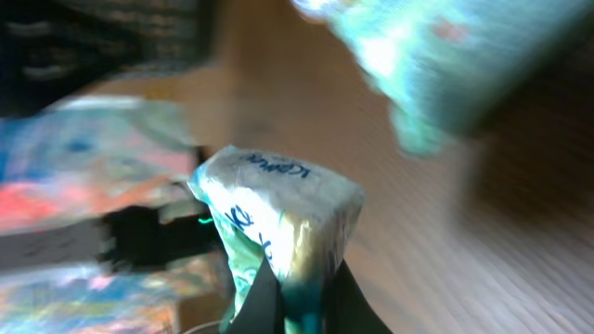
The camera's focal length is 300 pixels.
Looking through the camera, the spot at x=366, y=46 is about 124 millimeters away.
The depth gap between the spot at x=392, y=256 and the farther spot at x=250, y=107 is 173 millimeters.
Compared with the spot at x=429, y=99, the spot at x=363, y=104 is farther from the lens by 68 millimeters.
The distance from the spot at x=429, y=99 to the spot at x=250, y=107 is 256 millimeters.
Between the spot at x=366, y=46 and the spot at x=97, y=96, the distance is 925 millimeters.
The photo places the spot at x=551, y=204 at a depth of 102 millimeters.
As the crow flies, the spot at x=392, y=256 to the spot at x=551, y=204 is 85 millimeters.
